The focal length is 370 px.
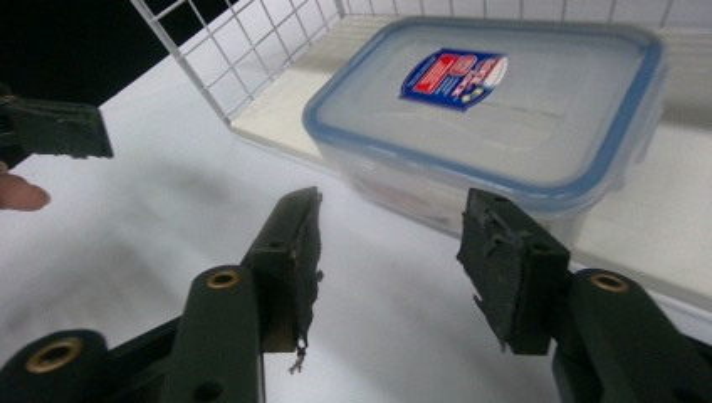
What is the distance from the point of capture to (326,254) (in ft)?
0.64

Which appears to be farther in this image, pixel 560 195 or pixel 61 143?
pixel 61 143

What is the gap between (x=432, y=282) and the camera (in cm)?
16.7

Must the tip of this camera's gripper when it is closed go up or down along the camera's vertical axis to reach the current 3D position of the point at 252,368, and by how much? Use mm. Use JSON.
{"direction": "down", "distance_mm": 17}

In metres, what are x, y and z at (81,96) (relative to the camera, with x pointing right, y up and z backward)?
(-0.378, 0.144, -0.500)

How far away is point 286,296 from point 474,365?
10.1 centimetres

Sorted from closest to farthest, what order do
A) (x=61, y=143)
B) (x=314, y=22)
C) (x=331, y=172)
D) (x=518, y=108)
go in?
(x=518, y=108), (x=61, y=143), (x=331, y=172), (x=314, y=22)

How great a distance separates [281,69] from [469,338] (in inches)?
10.59

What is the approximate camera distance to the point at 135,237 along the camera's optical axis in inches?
9.94

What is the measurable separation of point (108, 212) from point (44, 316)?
8.3 centimetres

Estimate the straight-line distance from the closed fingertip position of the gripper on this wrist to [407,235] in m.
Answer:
0.08

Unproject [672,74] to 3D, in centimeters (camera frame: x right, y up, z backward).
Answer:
(15.8, 6.3, -18.1)

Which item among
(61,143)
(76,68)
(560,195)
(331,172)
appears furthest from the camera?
(76,68)

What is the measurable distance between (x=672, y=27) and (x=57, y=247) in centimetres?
42.6

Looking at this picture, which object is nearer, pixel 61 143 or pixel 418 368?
pixel 418 368

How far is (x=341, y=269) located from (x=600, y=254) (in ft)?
0.37

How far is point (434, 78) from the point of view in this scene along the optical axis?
0.15 metres

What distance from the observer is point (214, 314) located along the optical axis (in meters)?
0.06

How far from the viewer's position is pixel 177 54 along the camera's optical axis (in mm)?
238

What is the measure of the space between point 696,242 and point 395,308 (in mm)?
116

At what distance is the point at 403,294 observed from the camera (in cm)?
16.8

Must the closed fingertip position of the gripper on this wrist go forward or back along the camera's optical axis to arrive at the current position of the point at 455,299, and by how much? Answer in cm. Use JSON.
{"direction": "forward", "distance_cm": 4.7}

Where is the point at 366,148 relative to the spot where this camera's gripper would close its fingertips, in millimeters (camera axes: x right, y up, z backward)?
(-4, 27, -30)

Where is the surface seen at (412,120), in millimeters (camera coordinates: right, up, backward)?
(22, 31, -141)

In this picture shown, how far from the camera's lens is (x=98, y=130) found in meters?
0.17

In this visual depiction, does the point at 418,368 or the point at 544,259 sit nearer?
the point at 544,259

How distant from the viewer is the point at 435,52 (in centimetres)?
16.2
